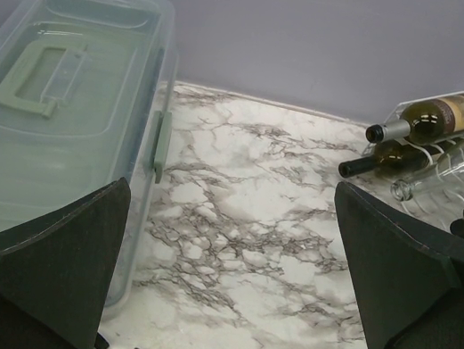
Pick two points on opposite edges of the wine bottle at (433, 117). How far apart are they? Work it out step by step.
Actual size ≈ 6.6 cm
Edge pixels: (428, 99), (439, 138)
Size in pixels = √((439 − 428)² + (138 − 99)²) = 41 px
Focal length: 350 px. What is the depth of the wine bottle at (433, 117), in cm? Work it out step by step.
Distance from the camera = focal length × actual size ÷ size in pixels = 350 × 6.6 ÷ 41 = 56.3 cm
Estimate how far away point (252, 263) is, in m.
0.518
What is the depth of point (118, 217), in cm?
13.7
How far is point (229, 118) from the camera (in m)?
0.690
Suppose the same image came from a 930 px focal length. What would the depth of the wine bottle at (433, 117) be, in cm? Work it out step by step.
Distance from the camera = focal length × actual size ÷ size in pixels = 930 × 6.6 ÷ 41 = 149.7 cm
